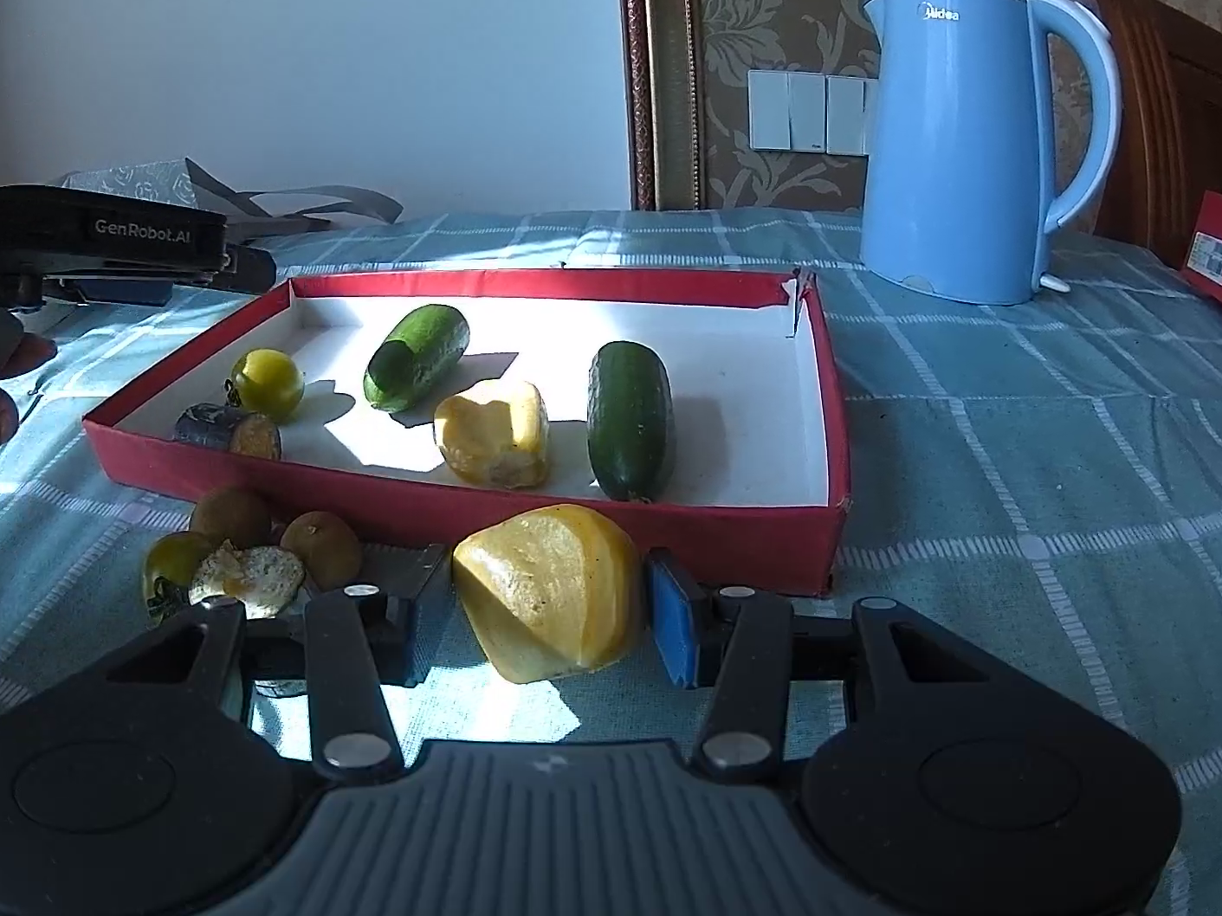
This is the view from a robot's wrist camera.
Query: teleop here, will the pale yellow peeled fruit wedge fit between the pads at 0.06 metres open? (Y/N)
Result: Y
Query: In terms of depth, which comes first from the camera: the tall blue kettle or the dark cut chunk?
Result: dark cut chunk
Query: depth check: the round yellow-green tomato vs the pale yellow peeled fruit wedge, which is farther
Result: round yellow-green tomato
Query: The shallow red cardboard tray near (460,509) to the tall blue kettle near (978,132), how far, in meters? Just the number.
Result: 0.406
